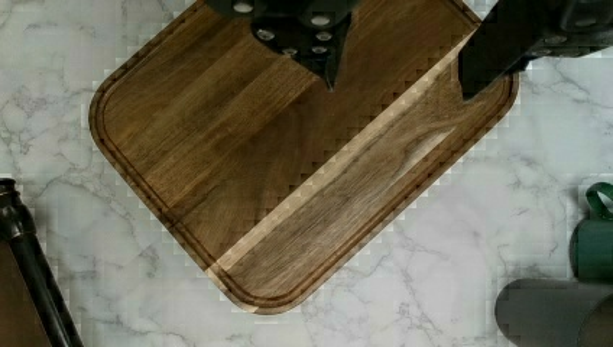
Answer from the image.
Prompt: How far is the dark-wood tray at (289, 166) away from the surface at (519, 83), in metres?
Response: 0.259 m

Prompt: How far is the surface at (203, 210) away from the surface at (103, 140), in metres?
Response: 0.126 m

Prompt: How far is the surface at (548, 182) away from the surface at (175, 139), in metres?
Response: 0.392 m

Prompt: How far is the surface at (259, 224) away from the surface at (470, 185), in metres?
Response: 0.225 m

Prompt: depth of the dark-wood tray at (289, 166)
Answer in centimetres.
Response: 45.6 cm

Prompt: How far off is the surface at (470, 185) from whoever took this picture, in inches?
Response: 18.6 in

